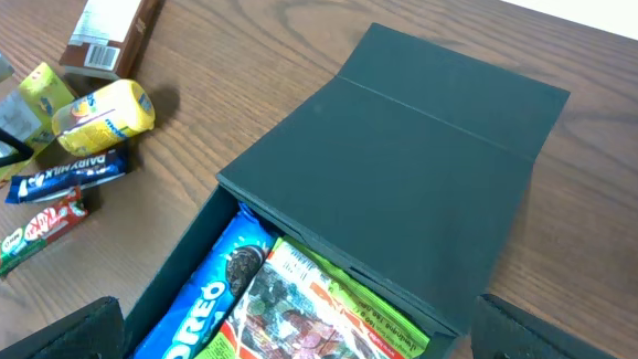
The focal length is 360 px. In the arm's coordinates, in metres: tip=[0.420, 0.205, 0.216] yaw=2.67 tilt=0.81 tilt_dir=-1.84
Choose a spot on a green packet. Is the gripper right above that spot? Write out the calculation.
Green packet: at (312, 337)
Where the gripper would land: (346, 325)
Offset right in the image ≈ -0.026 m
Offset up in the image ≈ -0.008 m
Image right, in the arm's axes = (cos(yaw), sin(yaw)) = (cos(2.67), sin(2.67)) = (-0.891, 0.454)
Image up, in the arm's axes = (-sin(yaw), cos(yaw)) = (-0.454, -0.891)
Move = offset right × image right + offset up × image up = -0.026 × (-0.891, 0.454) + (-0.008) × (-0.454, -0.891) = (0.027, -0.005) m
Target = tip + move = (0.420, 0.205) + (0.027, -0.005) = (0.447, 0.200) m
Distance to move = √(0.027² + (-0.005)²) = 0.027 m
Lined up (within 0.02 m)? 0.027 ≥ 0.02, so no
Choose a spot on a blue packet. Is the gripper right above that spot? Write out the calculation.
Blue packet: at (212, 289)
Where the gripper would land: (346, 325)
Offset right in the image ≈ -0.104 m
Offset up in the image ≈ 0.027 m
Image right, in the arm's axes = (cos(yaw), sin(yaw)) = (cos(2.67), sin(2.67)) = (-0.891, 0.454)
Image up, in the arm's axes = (-sin(yaw), cos(yaw)) = (-0.454, -0.891)
Move = offset right × image right + offset up × image up = -0.104 × (-0.891, 0.454) + 0.027 × (-0.454, -0.891) = (0.080, -0.071) m
Target = tip + move = (0.420, 0.205) + (0.080, -0.071) = (0.500, 0.134) m
Distance to move = √(0.080² + (-0.071)²) = 0.107 m
Lined up (within 0.02 m)? 0.107 ≥ 0.02, so no
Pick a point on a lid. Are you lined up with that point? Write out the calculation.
Lid: at (389, 170)
Where the gripper would land: (346, 325)
Offset right in the image ≈ 0.042 m
Offset up in the image ≈ 0.119 m
Image right, in the arm's axes = (cos(yaw), sin(yaw)) = (cos(2.67), sin(2.67)) = (-0.891, 0.454)
Image up, in the arm's axes = (-sin(yaw), cos(yaw)) = (-0.454, -0.891)
Move = offset right × image right + offset up × image up = 0.042 × (-0.891, 0.454) + 0.119 × (-0.454, -0.891) = (-0.091, -0.087) m
Target = tip + move = (0.420, 0.205) + (-0.091, -0.087) = (0.329, 0.118) m
Distance to move = √((-0.091)² + (-0.087)²) = 0.126 m
Lined up (within 0.02 m)? 0.126 ≥ 0.02, so no
